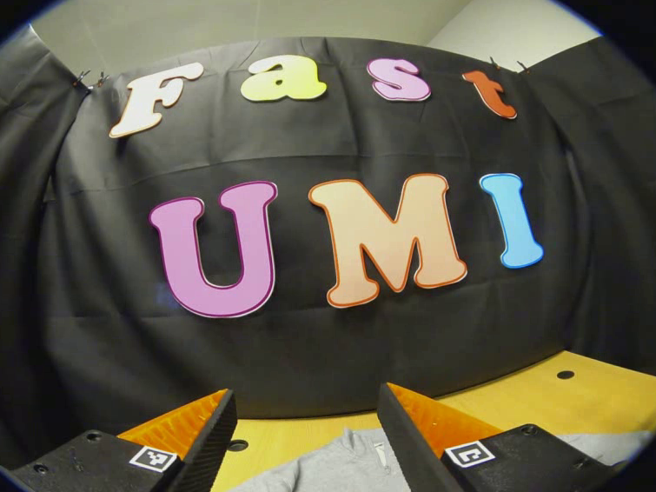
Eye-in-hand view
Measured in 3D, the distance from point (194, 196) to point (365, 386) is 63.2 cm.
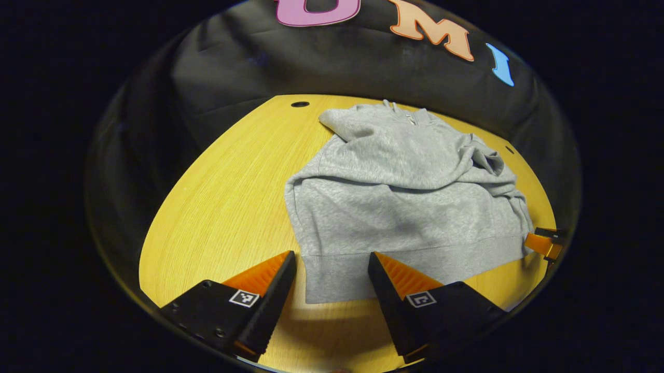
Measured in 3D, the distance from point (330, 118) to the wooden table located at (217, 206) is 25.1 cm.
